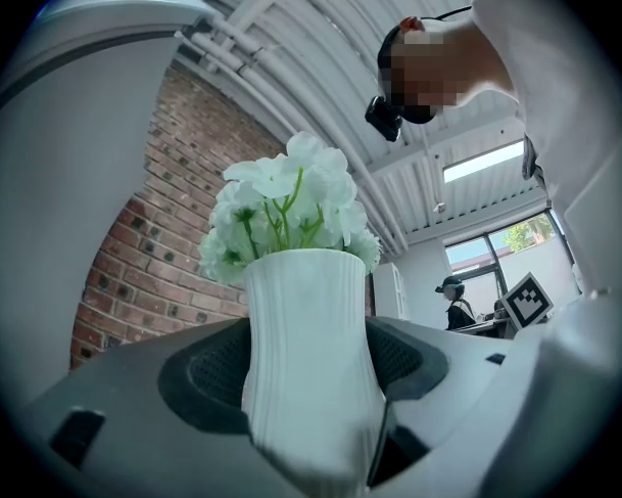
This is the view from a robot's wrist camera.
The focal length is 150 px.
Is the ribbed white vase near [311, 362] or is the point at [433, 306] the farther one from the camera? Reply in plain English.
Between the ribbed white vase near [311, 362] and the point at [433, 306], the object deeper in the scene is the point at [433, 306].
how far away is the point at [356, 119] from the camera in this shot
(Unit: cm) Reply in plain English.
The distance between the lens and the point at [356, 119] is 124.0cm.
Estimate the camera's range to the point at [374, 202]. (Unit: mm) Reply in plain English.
The point at [374, 202] lies at roughly 2057mm from the camera.
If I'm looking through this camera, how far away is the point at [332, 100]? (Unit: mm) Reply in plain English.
The distance from the camera to the point at [332, 100] is 1094mm.
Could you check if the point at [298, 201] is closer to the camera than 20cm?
yes
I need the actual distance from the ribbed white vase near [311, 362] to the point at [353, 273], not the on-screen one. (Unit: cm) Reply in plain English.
The segment joining the ribbed white vase near [311, 362] and the point at [353, 273] has a length of 4.5cm.
